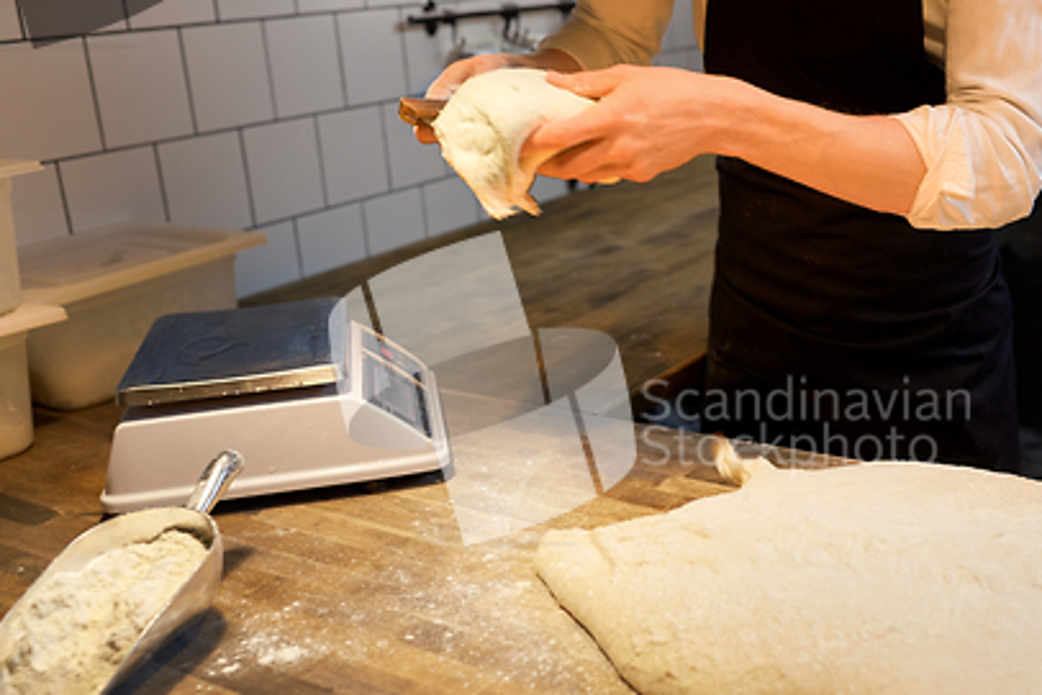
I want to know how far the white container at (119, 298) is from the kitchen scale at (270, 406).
Approximately 396 mm
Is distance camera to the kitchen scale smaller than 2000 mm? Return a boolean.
True
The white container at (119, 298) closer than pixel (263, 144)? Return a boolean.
True
